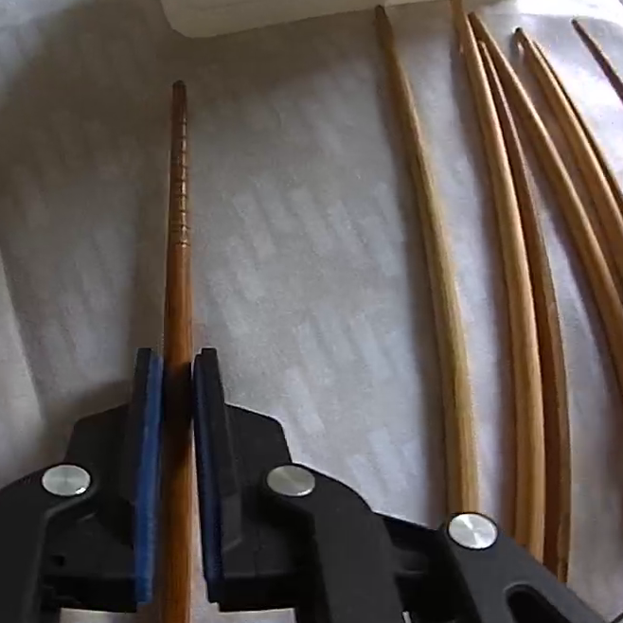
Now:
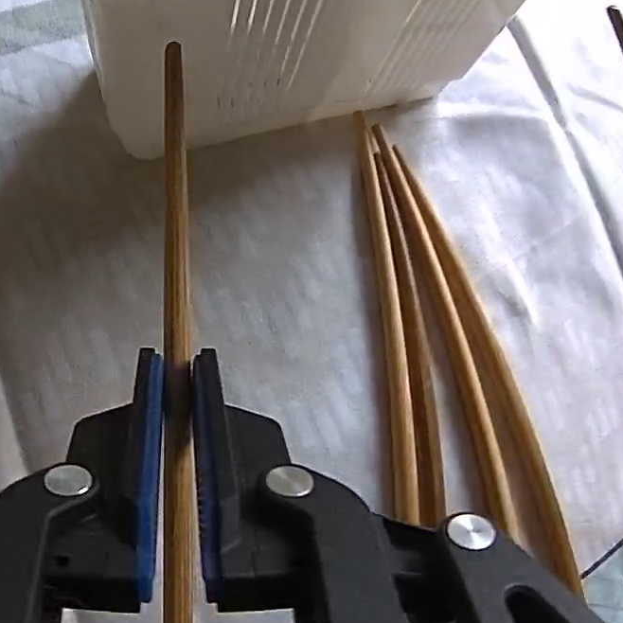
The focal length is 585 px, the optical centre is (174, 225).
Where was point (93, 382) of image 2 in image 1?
[136, 311]
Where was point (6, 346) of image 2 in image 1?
[22, 265]
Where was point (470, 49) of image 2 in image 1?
out of view
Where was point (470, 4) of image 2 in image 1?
out of view
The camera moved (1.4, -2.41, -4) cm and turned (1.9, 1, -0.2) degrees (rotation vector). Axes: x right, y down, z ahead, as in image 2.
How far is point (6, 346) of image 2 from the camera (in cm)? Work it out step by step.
In image 1: (22, 265)
Lens distortion: too large to triangulate
Depth ≈ 17.8 cm
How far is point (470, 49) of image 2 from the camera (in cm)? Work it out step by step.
In image 1: out of view, so can't triangulate
Depth ≈ 17.4 cm
